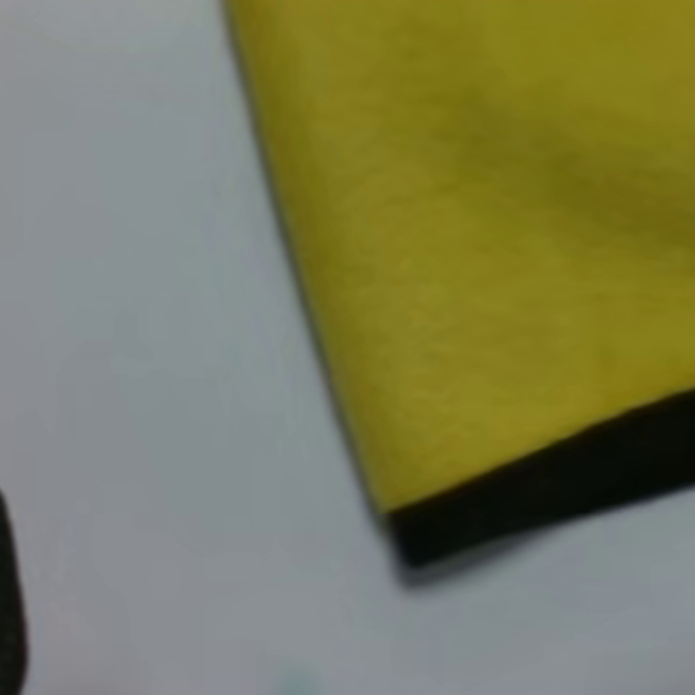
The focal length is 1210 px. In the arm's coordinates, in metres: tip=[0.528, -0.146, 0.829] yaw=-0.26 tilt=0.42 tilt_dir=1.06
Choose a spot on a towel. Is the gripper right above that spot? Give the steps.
Towel: at (674, 64)
Where the gripper would land: (417, 427)
Error right in the image ≈ 0.041 m
Error up in the image ≈ 0.056 m
Image right, in the arm's axes = (cos(yaw), sin(yaw)) = (cos(-0.26), sin(-0.26)) = (0.966, -0.257)
Image up, in the arm's axes = (-sin(yaw), cos(yaw)) = (0.257, 0.966)
Move = error right × image right + error up × image up = 0.041 × (0.966, -0.257) + 0.056 × (0.257, 0.966) = (0.054, 0.044) m
Goal = tip + move = (0.528, -0.146) + (0.054, 0.044) = (0.582, -0.102) m
Distance to move = √(0.054² + 0.044²) = 0.070 m
Lined up (within 0.02 m)? 0.070 ≥ 0.02, so no
